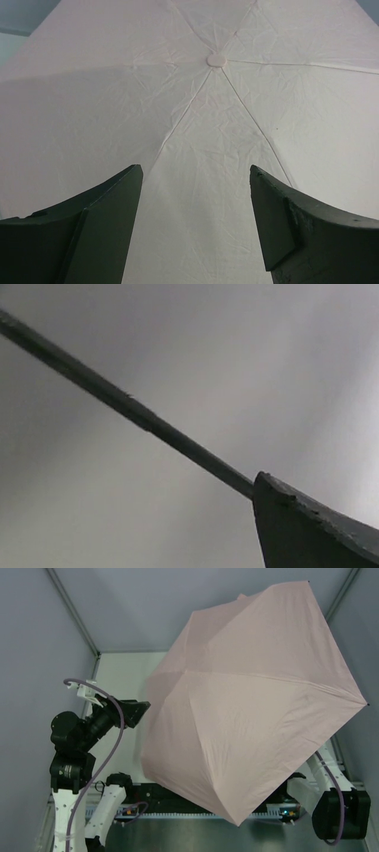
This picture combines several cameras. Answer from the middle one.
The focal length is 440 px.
**Question:** In the actual world, pixel (178, 462) is how far from pixel (285, 455) (millimeters)?
**Answer:** 74

**Question:** Which is at a greater distance from the camera, pixel (93, 423) or pixel (69, 285)?
**Answer:** pixel (69, 285)

**Question:** Pixel (285, 455) is how far from the camera (millimeters)?
**Answer:** 302

**Question:** What distance is pixel (347, 309) from the camera at (millimeters)?
**Answer:** 325

